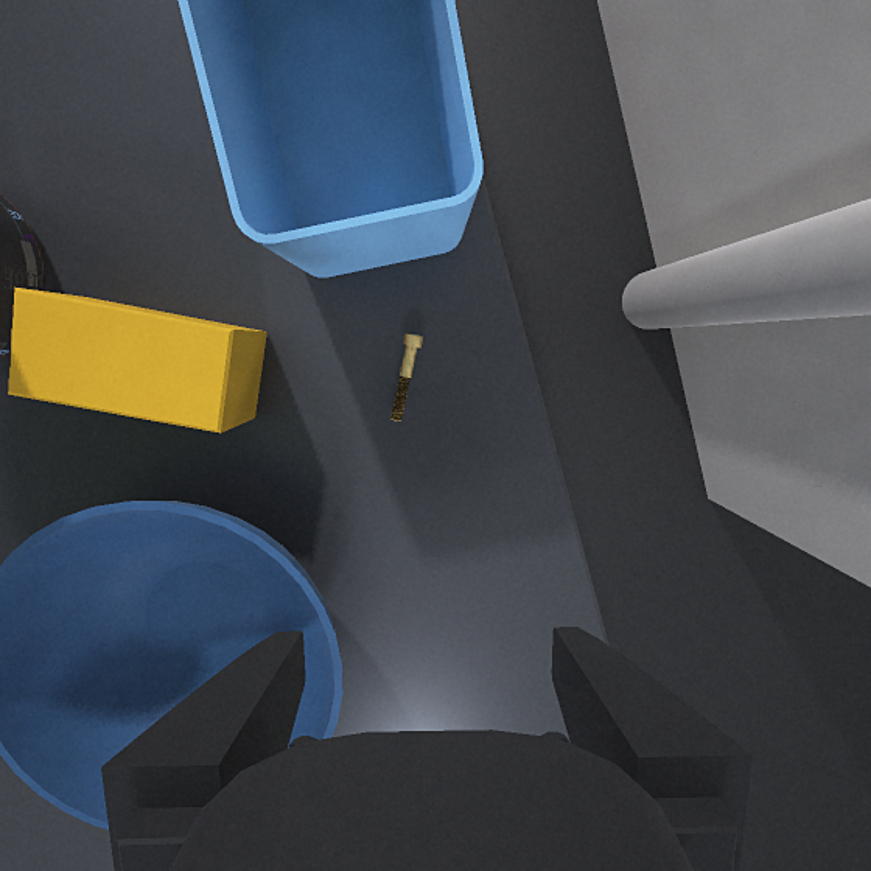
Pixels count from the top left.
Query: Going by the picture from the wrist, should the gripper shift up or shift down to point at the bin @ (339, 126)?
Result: Move up in the image.
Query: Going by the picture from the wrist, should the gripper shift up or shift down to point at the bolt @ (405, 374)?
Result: Move up in the image.
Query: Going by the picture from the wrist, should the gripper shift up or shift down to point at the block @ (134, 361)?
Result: Move up in the image.
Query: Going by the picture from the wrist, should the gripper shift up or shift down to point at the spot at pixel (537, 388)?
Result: Move up in the image.
